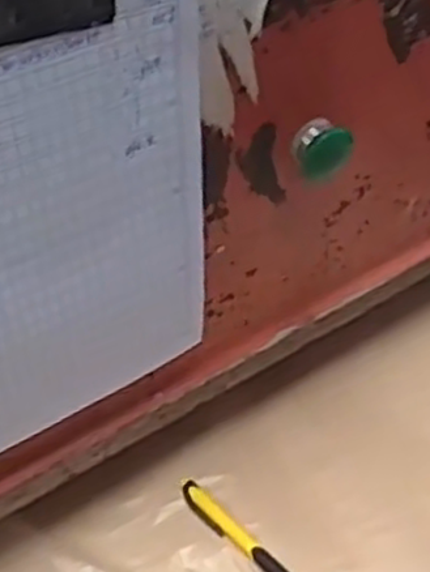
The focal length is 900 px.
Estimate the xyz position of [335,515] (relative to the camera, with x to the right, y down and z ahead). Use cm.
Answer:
(8.6, 16.3, 67.2)

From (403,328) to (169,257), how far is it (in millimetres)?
317

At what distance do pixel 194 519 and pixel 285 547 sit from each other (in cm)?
6.6

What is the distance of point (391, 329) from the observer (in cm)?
77.6

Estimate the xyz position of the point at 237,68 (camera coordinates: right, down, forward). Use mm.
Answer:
(12, -119, 482)

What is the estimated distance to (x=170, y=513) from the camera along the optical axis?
2.165ft

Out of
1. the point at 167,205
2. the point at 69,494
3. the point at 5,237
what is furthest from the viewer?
the point at 69,494

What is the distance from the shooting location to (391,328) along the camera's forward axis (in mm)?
776

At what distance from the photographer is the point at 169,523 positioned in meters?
0.655

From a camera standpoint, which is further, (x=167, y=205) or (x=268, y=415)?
(x=268, y=415)

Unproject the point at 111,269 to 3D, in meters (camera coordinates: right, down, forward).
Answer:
(-0.058, -0.010, 0.503)

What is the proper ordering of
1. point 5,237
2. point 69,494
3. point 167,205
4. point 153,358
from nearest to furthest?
point 5,237 < point 167,205 < point 153,358 < point 69,494

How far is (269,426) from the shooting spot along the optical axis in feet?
2.350

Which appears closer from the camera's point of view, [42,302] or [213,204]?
[42,302]

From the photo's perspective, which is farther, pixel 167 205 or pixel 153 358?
pixel 153 358

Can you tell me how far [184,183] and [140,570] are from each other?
28.5cm

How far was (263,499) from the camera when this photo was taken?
67.6 centimetres

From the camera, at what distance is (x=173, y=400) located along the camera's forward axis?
2.031 ft

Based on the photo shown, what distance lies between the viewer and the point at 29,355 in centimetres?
50.5

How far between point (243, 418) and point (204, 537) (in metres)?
0.103

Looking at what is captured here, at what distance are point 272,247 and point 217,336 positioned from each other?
7.2 centimetres

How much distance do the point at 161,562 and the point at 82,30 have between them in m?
0.385

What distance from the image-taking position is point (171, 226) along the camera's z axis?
0.509 metres
